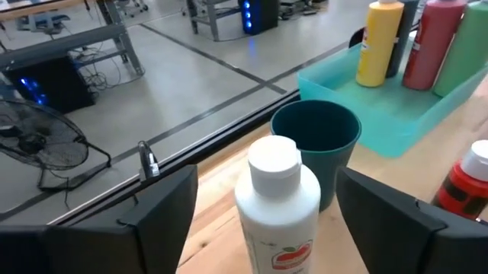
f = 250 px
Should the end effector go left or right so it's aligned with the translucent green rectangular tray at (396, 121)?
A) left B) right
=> B
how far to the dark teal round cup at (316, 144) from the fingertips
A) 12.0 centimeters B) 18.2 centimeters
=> B
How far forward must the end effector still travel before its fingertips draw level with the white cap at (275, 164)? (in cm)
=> 1.0 centimeters
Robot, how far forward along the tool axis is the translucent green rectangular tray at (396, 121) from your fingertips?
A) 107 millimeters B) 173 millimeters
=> B
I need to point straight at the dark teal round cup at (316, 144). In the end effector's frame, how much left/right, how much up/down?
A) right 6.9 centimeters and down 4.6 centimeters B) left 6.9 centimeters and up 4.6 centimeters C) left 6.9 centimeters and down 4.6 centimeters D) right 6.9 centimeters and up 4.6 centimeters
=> A
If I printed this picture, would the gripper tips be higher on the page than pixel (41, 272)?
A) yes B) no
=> A
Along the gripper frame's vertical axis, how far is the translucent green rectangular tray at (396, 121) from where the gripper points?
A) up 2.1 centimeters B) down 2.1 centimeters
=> B
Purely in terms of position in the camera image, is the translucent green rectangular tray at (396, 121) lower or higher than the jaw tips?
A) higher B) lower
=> A
